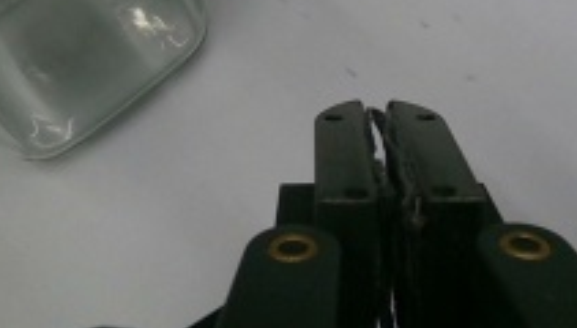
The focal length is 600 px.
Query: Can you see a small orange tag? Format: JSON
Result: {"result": false}
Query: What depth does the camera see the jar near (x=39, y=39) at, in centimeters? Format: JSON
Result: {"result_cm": 14.0}
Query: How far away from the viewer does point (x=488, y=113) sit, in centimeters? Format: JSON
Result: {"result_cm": 16.3}
